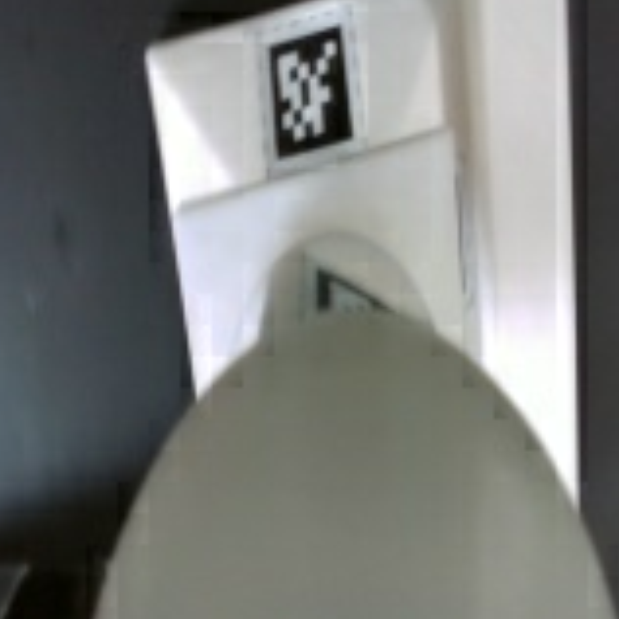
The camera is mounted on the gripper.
- distance from camera to the point at 558,256?
- about 16.0 centimetres
- How far back from the lens is the point at 558,225?
- about 15.8 centimetres
- Estimate depth: the point at 331,80.
- about 16.4 centimetres
